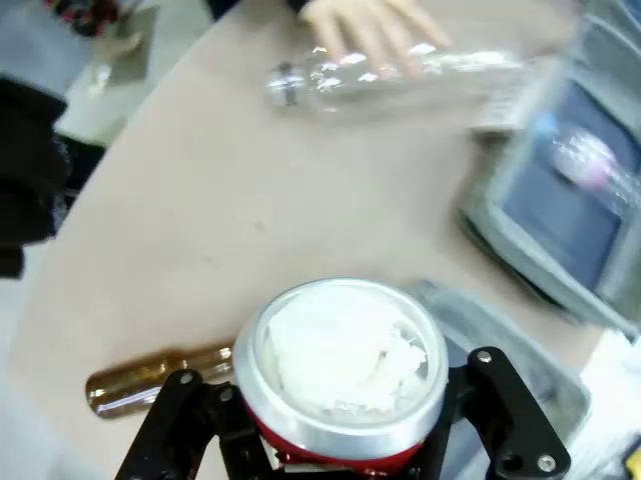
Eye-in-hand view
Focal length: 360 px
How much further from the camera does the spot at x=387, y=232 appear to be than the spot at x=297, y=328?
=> Around 23.9 cm deeper.
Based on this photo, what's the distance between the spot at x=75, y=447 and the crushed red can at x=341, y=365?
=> Somewhere around 45.2 cm.
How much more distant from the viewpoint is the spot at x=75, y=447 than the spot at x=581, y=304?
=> The spot at x=75, y=447 is farther by 6.6 cm.
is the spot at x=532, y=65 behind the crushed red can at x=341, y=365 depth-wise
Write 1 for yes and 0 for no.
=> 1
